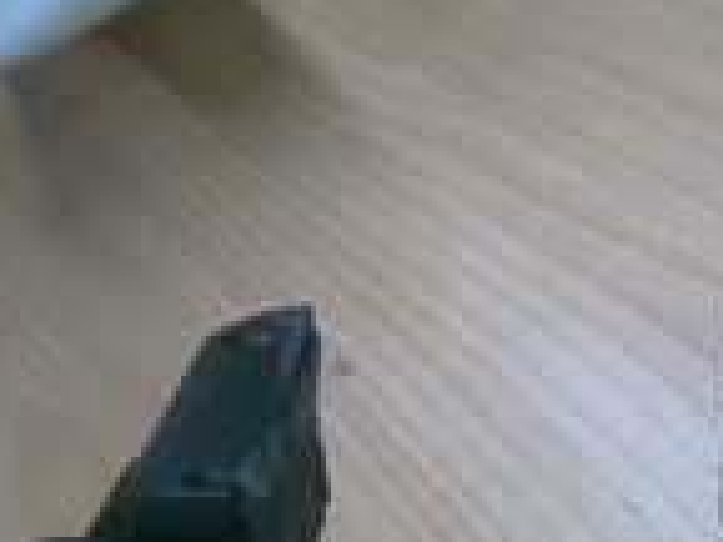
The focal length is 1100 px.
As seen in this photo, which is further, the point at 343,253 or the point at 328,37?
the point at 328,37

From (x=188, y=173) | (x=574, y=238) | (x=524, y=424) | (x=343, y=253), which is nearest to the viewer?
(x=524, y=424)

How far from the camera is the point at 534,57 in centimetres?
27.3

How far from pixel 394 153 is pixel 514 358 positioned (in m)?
0.075

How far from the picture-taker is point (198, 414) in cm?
8.1

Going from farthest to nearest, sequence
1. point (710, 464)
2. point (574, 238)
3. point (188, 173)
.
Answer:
point (188, 173) → point (574, 238) → point (710, 464)

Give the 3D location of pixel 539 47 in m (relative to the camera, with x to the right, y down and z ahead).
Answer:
(0.045, -0.056, 0.274)

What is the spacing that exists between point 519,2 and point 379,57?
4.0 cm

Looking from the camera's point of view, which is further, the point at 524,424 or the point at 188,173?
the point at 188,173

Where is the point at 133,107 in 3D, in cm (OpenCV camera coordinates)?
(-6.7, -4.8, 33.3)

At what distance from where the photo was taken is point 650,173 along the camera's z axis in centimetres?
23.3

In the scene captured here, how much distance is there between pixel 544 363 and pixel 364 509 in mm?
45

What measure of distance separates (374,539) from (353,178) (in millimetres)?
99

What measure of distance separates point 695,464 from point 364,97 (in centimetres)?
14.3

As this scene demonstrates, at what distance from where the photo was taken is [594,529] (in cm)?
18.7

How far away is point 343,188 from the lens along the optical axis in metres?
0.271

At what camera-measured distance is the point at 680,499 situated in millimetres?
184

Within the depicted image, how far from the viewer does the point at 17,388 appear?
27.4 cm

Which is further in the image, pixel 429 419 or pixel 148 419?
pixel 148 419

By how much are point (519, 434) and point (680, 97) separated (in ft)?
0.294

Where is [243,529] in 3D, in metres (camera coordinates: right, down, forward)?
(-0.007, 0.017, 0.070)

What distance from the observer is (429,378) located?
0.223 meters

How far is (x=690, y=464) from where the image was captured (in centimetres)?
18.7
